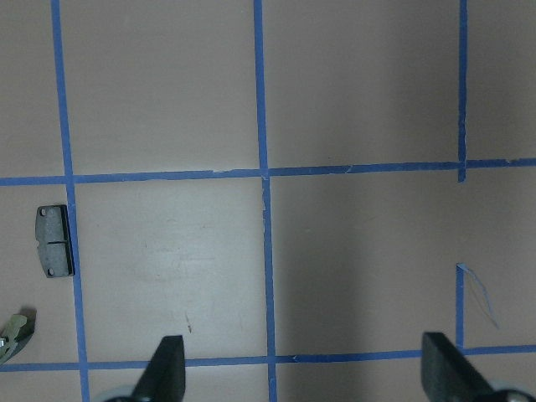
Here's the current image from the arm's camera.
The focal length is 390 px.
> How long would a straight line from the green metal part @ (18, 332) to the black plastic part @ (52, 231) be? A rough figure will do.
approx. 13 cm
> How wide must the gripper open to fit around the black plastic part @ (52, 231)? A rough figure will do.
approx. 4 cm
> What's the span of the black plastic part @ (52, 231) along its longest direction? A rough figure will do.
approx. 9 cm
